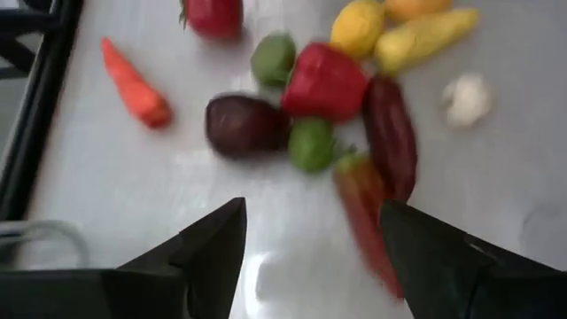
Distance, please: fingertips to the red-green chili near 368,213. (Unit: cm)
It measures 14.0 cm.
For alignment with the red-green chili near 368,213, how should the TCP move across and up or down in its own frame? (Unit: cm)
Move 5.7 cm right and 6.4 cm down.
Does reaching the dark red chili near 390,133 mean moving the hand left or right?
The answer is right.
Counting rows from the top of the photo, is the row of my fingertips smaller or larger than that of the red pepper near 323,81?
The row number is larger for the fingertips.
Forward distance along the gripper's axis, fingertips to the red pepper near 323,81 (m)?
I'd say 0.161 m.
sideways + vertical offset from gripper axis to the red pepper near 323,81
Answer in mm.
In the gripper's frame, pointing the fingers straight at the red pepper near 323,81 calls for a shift of 22 mm right and 36 mm up.
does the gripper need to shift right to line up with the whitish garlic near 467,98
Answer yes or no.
Yes.
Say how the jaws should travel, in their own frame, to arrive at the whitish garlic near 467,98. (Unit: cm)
Move 15.3 cm right, 2.1 cm up and 16.5 cm forward.
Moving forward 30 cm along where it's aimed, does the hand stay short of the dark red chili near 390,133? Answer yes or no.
No.
